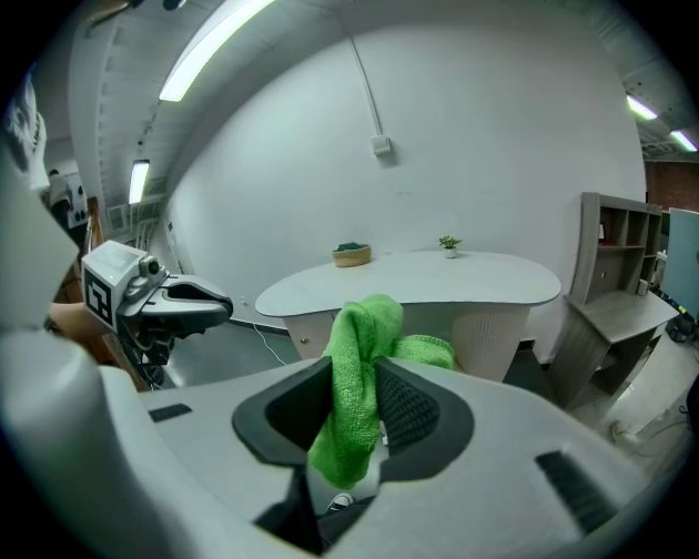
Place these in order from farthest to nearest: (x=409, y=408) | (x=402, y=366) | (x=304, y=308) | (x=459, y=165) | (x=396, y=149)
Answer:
(x=396, y=149), (x=459, y=165), (x=304, y=308), (x=402, y=366), (x=409, y=408)

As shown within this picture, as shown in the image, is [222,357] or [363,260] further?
[222,357]

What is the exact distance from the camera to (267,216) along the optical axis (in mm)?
1175

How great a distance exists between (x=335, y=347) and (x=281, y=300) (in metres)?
0.616

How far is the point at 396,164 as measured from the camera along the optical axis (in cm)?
73.8

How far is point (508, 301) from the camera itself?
318 millimetres

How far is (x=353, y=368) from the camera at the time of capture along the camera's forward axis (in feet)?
0.311

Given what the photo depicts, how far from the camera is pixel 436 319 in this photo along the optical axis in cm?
48.9

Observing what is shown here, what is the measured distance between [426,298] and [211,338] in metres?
2.674

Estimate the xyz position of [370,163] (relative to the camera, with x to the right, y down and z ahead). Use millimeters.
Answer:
(108, -622, 782)

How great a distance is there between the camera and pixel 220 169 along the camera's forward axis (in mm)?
1193

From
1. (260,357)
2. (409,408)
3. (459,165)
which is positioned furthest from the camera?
(260,357)

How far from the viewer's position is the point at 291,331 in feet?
2.070

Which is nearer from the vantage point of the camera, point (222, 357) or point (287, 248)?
point (287, 248)

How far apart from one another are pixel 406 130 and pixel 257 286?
5.666 feet

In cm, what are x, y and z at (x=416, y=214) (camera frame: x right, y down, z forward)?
(35.3, -34.1, 80.6)

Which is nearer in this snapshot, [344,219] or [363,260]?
[363,260]

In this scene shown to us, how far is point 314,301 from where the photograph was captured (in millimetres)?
583

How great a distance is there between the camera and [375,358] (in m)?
0.103

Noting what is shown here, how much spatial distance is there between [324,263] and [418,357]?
1070 millimetres

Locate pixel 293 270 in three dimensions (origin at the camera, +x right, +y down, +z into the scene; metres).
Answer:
(-0.441, -0.073, 1.277)

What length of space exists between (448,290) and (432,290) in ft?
0.161

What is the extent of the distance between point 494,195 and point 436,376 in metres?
0.978
